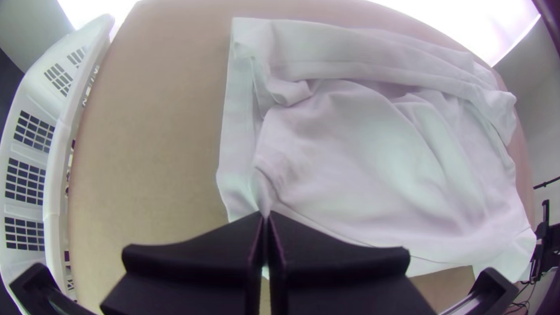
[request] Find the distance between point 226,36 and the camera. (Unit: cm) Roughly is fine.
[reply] Somewhere near 22 cm.
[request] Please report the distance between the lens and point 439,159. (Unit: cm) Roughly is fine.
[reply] The camera is 19 cm from point 439,159.
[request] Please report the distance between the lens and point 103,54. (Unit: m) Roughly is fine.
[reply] About 0.19 m from the camera.
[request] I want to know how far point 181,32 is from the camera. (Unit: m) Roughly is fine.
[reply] Close to 0.22 m.
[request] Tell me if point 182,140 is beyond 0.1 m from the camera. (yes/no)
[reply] Yes.
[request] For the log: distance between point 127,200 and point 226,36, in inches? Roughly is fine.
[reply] Just about 9 in.
